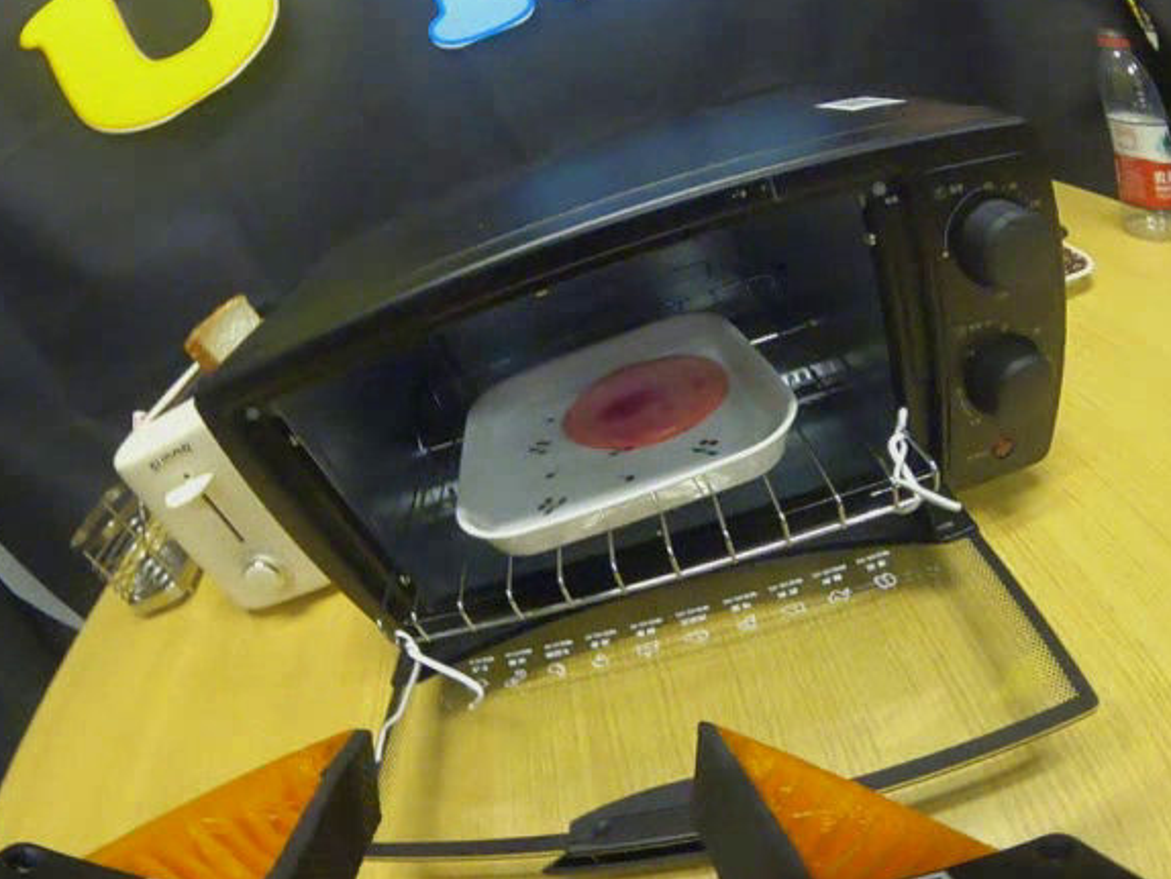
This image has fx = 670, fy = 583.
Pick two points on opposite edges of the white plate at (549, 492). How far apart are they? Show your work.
Actual size ≈ 15.7 cm
Opposite edges: (458, 488), (777, 375)
Size in the image = sqrt((777 - 458)^2 + (488 - 375)^2) = 338 px
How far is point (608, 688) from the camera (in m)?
0.272
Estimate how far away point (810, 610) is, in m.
0.257
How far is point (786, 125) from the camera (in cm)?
23.7
